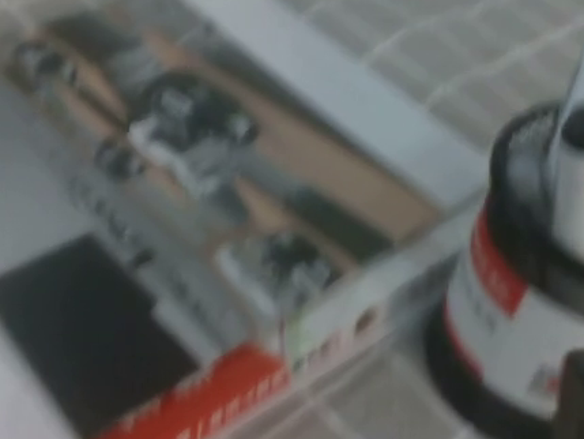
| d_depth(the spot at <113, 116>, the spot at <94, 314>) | 7 cm |
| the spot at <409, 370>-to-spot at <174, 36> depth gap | 10 cm |
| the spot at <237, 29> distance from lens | 45 cm |
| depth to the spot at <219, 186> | 37 cm |
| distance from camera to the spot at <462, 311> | 32 cm |
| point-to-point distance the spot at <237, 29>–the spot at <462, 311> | 22 cm |
